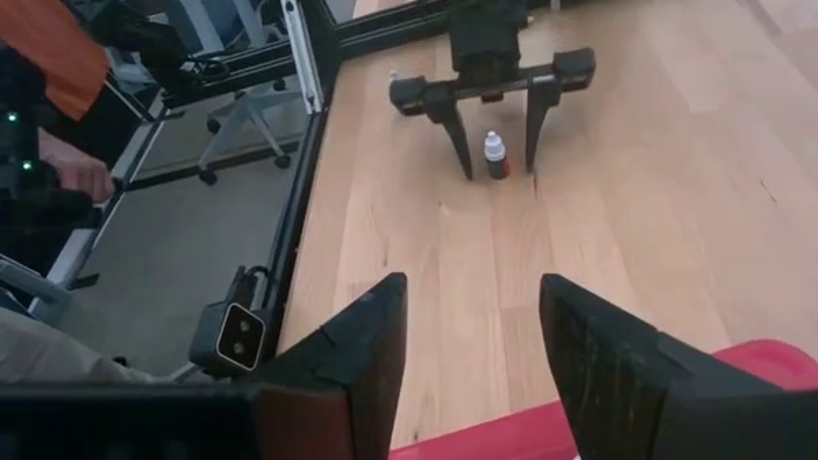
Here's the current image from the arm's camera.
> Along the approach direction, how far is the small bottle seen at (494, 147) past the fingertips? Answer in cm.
28.7 cm.
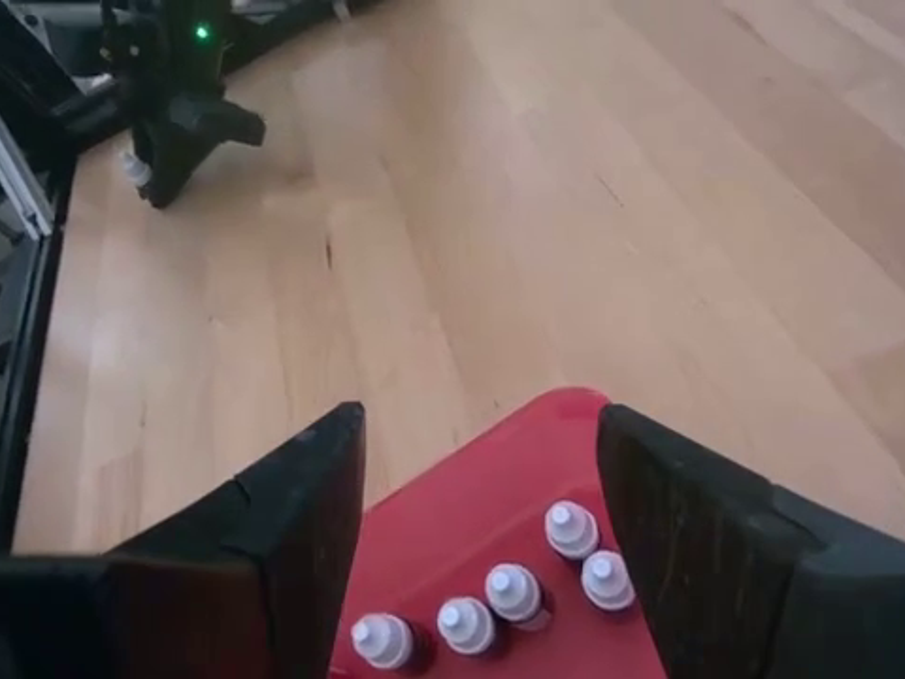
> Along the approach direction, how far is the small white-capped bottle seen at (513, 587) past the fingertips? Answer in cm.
6.5 cm.
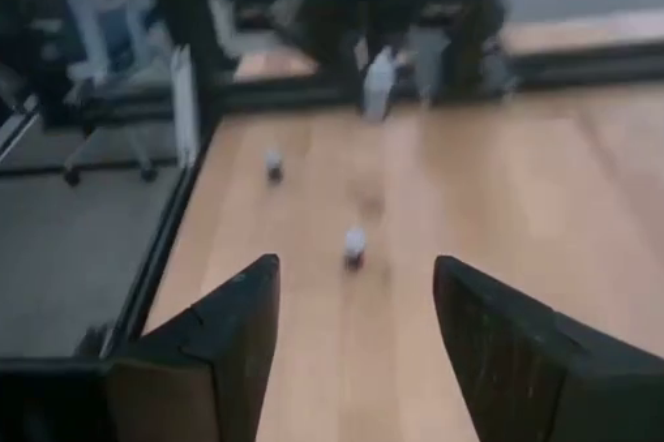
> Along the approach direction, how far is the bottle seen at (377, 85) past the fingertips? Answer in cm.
20.2 cm.
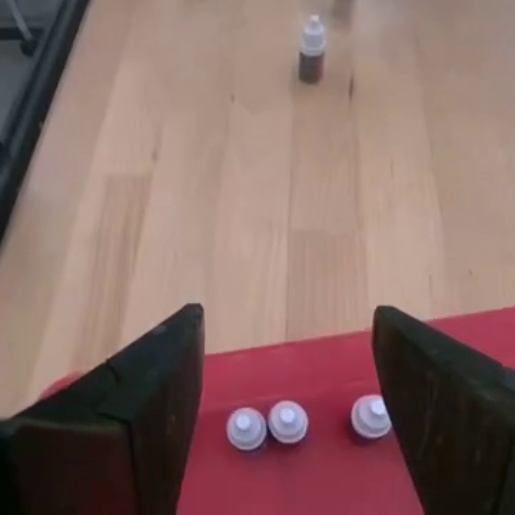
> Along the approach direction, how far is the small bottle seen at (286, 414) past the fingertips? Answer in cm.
6.8 cm.
